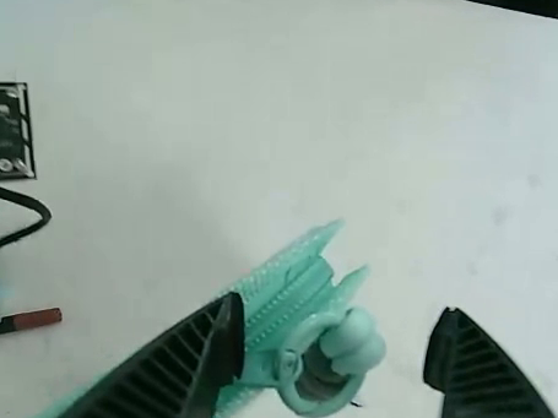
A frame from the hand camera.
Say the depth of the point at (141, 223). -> 32.3 centimetres
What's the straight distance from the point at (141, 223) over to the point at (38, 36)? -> 13.8 centimetres
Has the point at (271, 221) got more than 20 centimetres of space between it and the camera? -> yes
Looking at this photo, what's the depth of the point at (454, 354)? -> 11.1 centimetres
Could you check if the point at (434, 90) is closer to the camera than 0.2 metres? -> no
